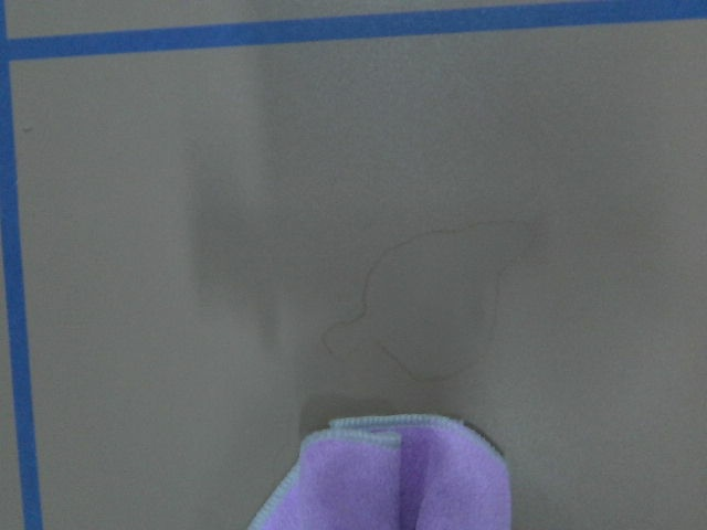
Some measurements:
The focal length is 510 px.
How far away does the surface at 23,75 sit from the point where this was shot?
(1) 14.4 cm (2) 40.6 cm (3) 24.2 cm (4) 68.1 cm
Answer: 3
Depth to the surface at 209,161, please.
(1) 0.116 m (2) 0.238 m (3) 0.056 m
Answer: 2
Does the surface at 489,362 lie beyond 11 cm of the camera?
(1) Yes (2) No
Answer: 1
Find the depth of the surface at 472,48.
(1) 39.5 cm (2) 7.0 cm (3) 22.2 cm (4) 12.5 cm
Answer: 3
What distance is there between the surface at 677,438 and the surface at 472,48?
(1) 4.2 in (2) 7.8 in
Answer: 2
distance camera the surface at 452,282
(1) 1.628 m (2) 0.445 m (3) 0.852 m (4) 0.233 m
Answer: 4
